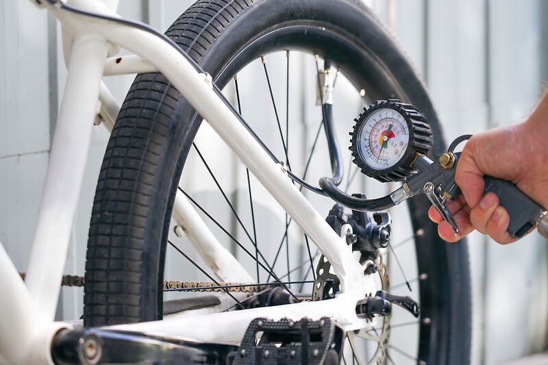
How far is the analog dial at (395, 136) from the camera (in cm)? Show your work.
Opposite edges: (350, 140), (432, 140)
Physical size ≈ 7.8 cm
Size in pixels = 432 - 350 = 82 px
Focal length ≈ 1590 px
Distance = focal length × physical size / size in pixels = 1590 × 7.8 / 82 = 151.2 cm
